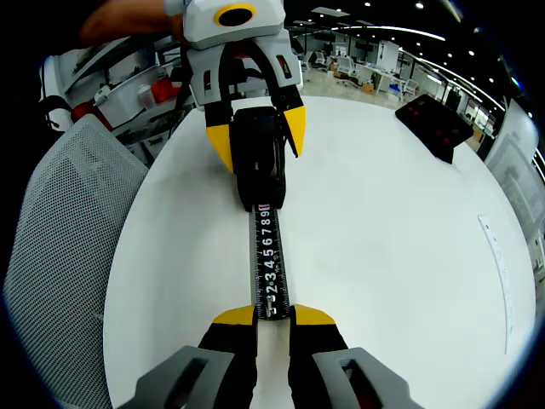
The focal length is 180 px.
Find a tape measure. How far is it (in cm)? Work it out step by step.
Location: (269, 272)
Edge pixels: (254, 263), (283, 260)
Apparent size = sqrt((283 - 254)**2 + (263 - 260)**2) = 29 px
True size ~ 2.2 cm
Distance from the camera = focal length * true size / apparent size = 180 * 2.2 / 29 = 13.7 cm
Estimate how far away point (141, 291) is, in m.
0.129
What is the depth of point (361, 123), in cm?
30.8
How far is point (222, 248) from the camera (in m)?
0.158
